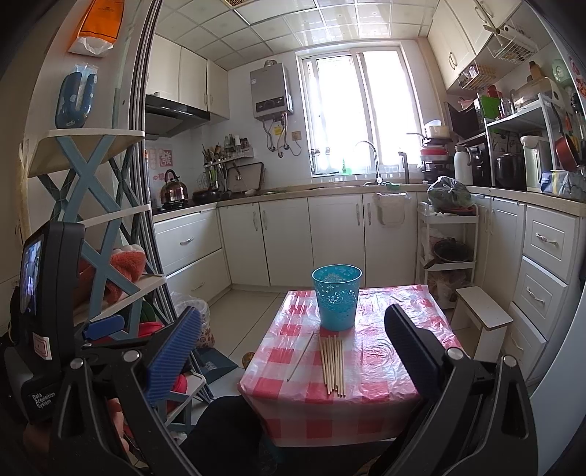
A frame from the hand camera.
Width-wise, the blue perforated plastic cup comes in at 113 mm.
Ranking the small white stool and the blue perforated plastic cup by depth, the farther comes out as the small white stool.
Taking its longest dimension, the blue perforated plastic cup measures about 195 mm.
